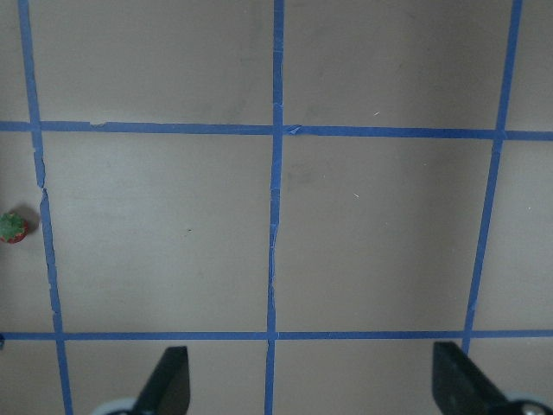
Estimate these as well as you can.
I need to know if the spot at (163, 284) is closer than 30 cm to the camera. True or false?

false

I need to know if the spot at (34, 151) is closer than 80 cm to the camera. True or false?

true

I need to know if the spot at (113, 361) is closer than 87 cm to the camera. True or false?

true

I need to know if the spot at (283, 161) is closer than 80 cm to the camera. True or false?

true

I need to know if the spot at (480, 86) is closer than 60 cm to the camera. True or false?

true

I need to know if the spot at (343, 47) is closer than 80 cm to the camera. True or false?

true

